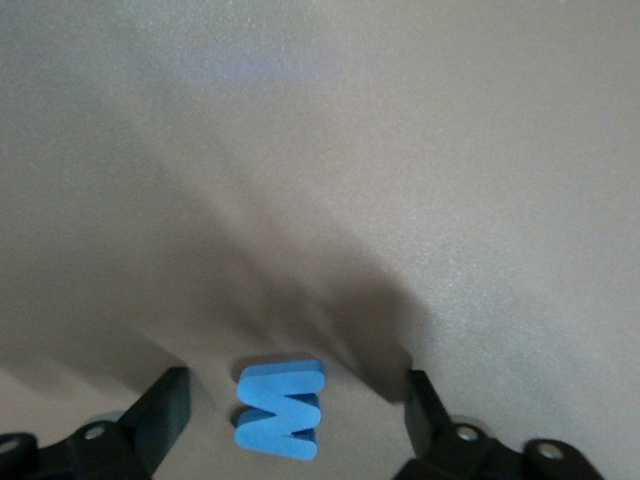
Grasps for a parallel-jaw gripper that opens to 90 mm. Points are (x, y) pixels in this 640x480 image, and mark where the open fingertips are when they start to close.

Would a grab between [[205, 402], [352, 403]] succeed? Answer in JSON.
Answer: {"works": true}

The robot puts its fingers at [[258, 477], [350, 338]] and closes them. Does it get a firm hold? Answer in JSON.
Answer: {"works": true}

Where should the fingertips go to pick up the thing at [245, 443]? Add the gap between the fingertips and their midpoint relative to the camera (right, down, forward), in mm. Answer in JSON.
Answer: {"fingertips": [[208, 405], [349, 407]], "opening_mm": 53, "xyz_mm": [-16, 61, 144]}

